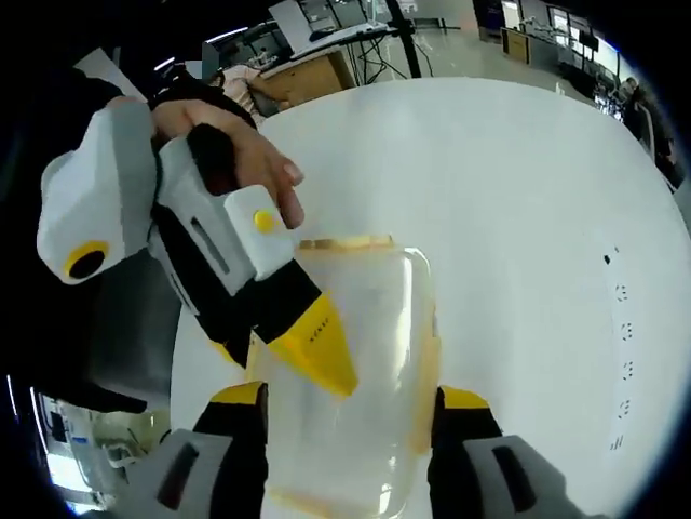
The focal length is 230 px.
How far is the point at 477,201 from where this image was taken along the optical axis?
0.204 metres

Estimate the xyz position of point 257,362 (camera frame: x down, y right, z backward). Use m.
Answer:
(0.093, -0.095, -0.218)

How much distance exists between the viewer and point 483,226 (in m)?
0.192

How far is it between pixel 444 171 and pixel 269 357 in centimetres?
28.6

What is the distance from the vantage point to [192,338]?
26.5 cm

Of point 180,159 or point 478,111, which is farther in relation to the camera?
point 478,111

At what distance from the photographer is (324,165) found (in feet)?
0.989

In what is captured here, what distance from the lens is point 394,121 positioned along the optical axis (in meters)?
0.300

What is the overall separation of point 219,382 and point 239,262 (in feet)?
0.774

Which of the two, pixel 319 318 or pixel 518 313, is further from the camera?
pixel 518 313

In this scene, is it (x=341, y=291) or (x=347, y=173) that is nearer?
(x=341, y=291)

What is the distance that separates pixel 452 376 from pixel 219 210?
187 mm

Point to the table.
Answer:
[518,205]

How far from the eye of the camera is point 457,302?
0.177 meters

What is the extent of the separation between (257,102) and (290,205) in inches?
45.18

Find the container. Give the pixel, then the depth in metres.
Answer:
[360, 366], 0.184 metres

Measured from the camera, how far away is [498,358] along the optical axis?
0.147 m

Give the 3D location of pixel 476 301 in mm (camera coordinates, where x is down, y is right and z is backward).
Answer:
(21, 111, -171)

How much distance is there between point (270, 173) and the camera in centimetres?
9.5
